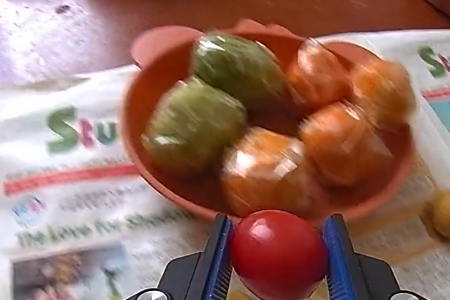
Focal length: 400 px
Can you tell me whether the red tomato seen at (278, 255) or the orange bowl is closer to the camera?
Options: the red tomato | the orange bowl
the red tomato
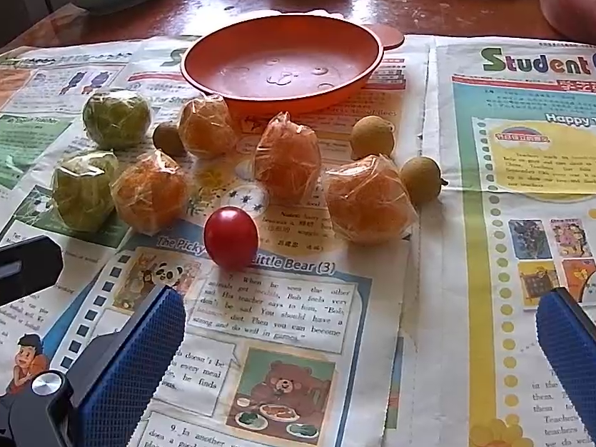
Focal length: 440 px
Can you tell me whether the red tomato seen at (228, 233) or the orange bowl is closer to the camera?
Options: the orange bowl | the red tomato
the red tomato
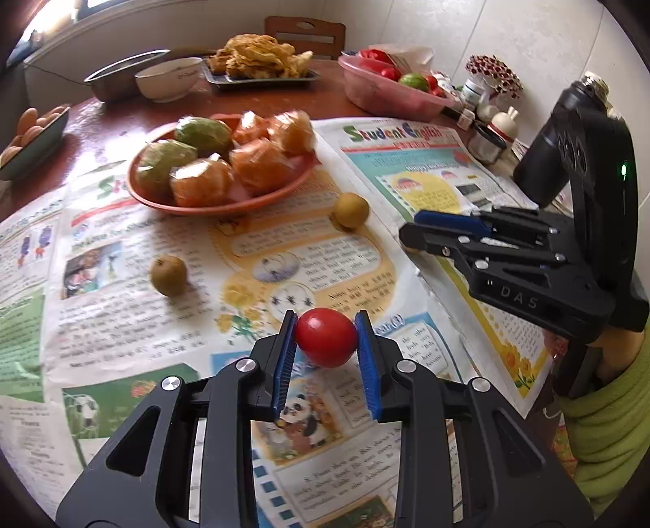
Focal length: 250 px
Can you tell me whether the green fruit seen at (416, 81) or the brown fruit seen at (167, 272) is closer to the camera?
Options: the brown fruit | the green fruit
the brown fruit
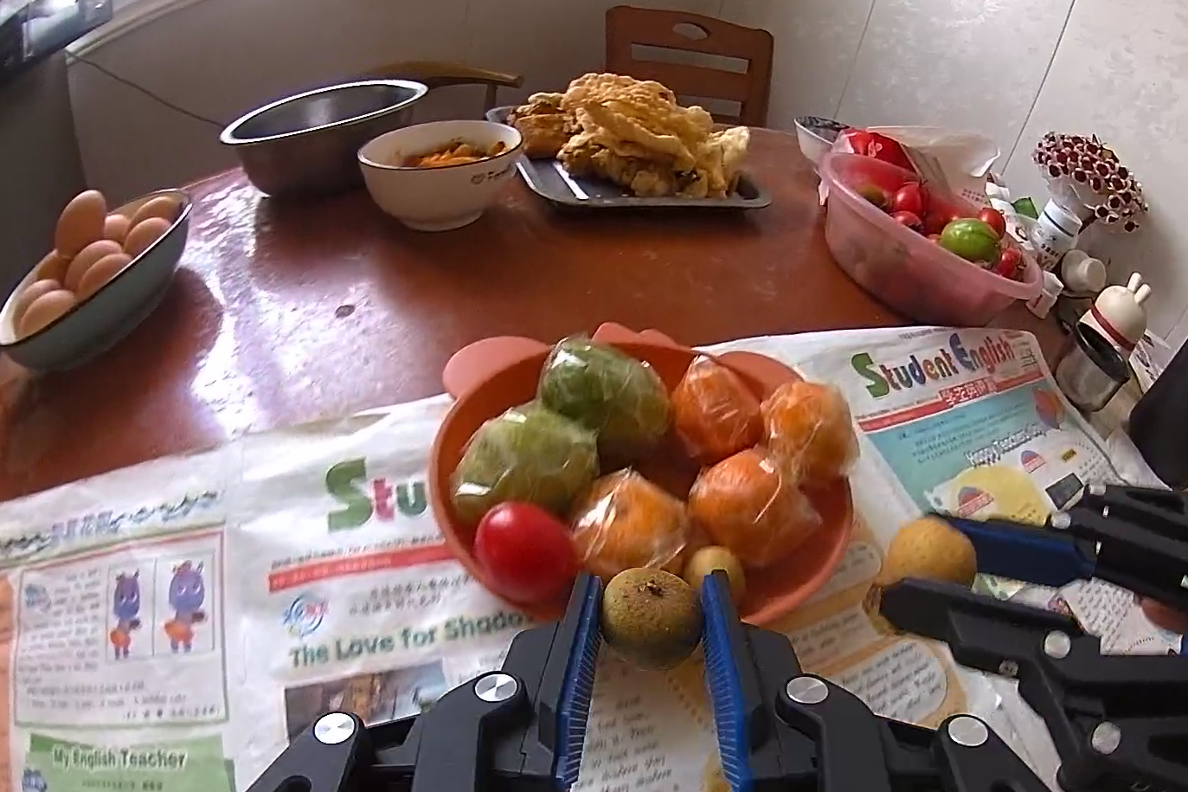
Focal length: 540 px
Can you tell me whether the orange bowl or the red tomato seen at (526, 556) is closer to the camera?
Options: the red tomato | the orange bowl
the red tomato
